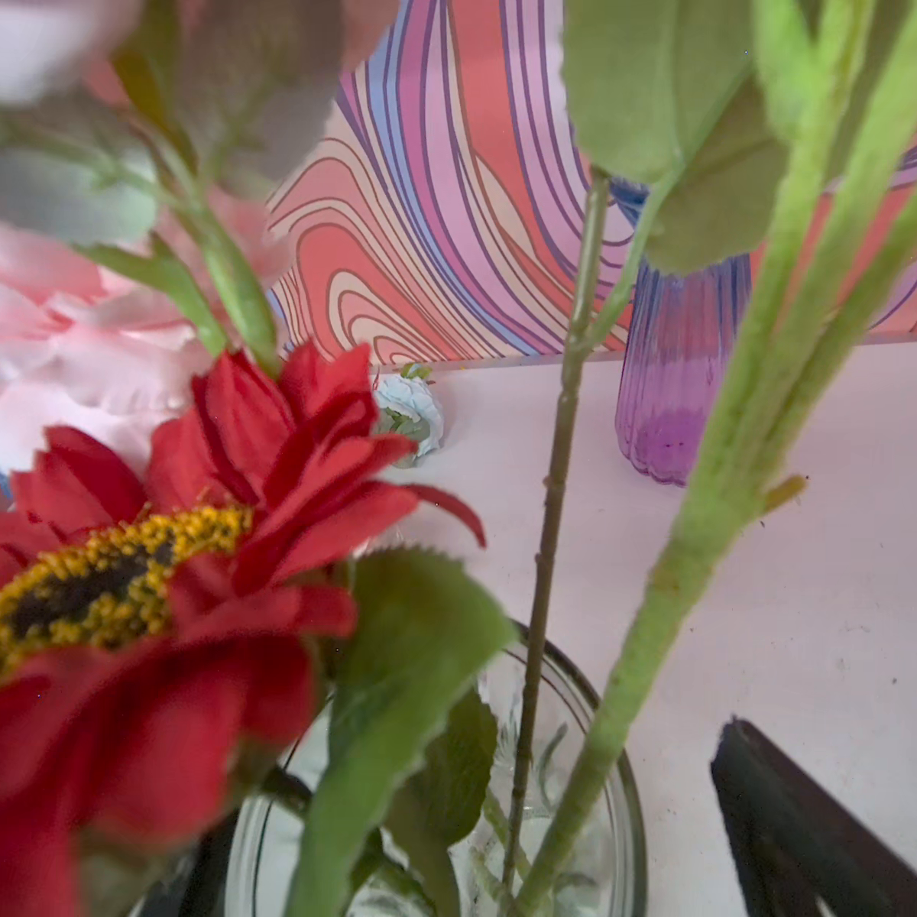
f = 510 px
Horizontal direction the vase located at column 602, row 883 must be moved in the image to align with the gripper: left.
Along the image's vertical axis, the vase located at column 602, row 883 is displaced from the pink bloom located at column 42, row 341 in this direction: down.
Direction to move the gripper sideways, away from the pink bloom located at column 42, row 341: right.
